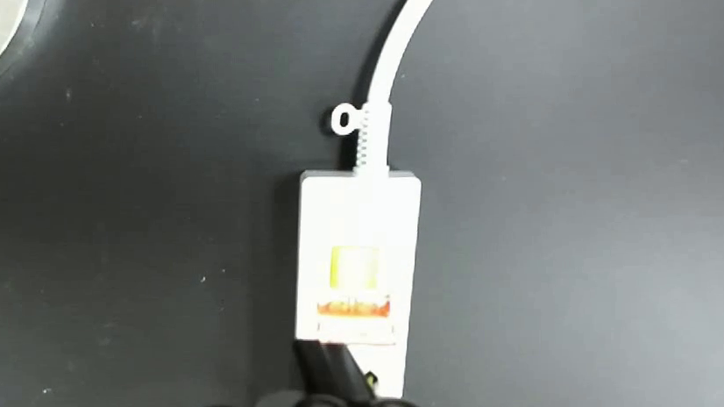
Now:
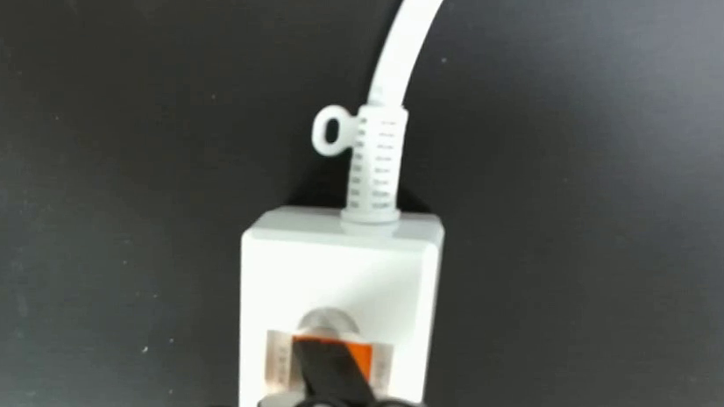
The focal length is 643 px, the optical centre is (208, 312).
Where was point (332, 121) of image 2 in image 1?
[344, 114]
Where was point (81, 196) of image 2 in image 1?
[157, 172]
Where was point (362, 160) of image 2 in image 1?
[367, 135]
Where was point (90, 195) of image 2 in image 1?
[164, 170]
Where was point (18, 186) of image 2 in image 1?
[106, 167]
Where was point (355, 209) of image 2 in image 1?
[364, 165]
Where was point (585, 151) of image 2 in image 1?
[486, 128]
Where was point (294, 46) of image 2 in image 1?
[312, 67]
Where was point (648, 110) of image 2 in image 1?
[517, 103]
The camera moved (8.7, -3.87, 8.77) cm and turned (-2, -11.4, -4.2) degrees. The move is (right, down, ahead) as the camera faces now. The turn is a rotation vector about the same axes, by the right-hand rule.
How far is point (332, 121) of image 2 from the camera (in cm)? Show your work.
In image 1: (344, 114)
Lens distortion: small
Corrected for the turn = (344, 114) rotated by (2, 11.4, 4.2) degrees = (505, 91)
Disparity in x = 505 − 332 = 173 px
Pixels from centre = 505 − 208 = 297 px
Depth = (focal length × move right − pixels from centre × move ahead) / disparity = (643 × 8.7 − 297 × 8.77) / 173 = (5594.1 − 2604.69) / 173 = 2989.41 / 173 = 17.3 cm
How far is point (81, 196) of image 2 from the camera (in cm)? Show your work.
In image 1: (157, 172)
Lens distortion: small
Corrected for the turn = (157, 172) rotated by (2, 11.4, 4.2) degrees = (297, 149)
Disparity in x = 297 − 81 = 216 px
Pixels from centre = 297 − 208 = 89 px
Depth = (focal length × move right − pixels from centre × move ahead) / disparity = (643 × 8.7 − 89 × 8.77) / 216 = (5594.1 − 780.53) / 216 = 4813.57 / 216 = 22.3 cm
